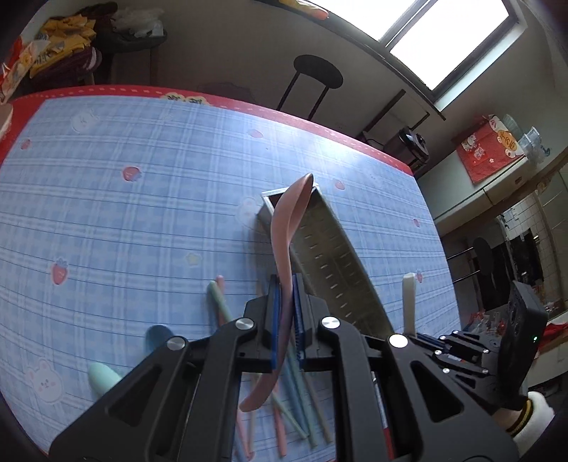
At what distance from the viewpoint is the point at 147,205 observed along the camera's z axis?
23.5 cm

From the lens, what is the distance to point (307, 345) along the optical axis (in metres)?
0.07

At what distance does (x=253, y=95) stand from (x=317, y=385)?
4.062 feet

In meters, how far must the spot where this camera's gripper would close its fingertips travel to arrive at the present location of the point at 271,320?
0.05

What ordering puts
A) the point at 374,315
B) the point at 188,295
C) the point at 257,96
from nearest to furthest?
the point at 188,295 < the point at 374,315 < the point at 257,96

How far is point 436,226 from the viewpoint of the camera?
1.63 meters

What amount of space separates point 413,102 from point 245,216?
1534 mm

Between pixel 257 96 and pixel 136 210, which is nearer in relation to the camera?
pixel 136 210

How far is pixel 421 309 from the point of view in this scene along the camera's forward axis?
383 millimetres

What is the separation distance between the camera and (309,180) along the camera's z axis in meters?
0.14

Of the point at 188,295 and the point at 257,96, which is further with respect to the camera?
the point at 257,96

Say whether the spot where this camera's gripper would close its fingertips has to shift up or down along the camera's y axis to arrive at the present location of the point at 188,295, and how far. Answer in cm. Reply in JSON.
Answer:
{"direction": "down", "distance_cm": 3.9}

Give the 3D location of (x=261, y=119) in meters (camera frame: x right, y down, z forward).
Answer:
(-0.048, -0.219, 0.407)

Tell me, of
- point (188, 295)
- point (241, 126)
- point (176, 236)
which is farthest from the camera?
point (241, 126)

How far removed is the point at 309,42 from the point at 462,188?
1561mm

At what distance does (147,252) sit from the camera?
8.38 inches

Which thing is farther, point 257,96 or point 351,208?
point 257,96

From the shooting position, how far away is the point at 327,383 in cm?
23.4

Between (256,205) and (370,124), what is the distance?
1.41 m

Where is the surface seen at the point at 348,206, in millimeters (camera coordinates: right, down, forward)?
(121, -40, 404)

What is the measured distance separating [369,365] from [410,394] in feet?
0.06

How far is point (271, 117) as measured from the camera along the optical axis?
42.6 centimetres

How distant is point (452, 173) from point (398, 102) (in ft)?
2.68

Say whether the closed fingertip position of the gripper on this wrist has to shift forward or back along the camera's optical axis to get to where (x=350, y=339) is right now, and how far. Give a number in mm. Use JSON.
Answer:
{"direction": "back", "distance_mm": 64}

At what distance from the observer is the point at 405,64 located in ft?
3.33

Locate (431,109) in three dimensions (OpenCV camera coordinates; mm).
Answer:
(1095, -879, 1191)

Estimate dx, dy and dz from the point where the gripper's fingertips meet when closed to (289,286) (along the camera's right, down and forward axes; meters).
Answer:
(0.003, -0.006, -0.023)
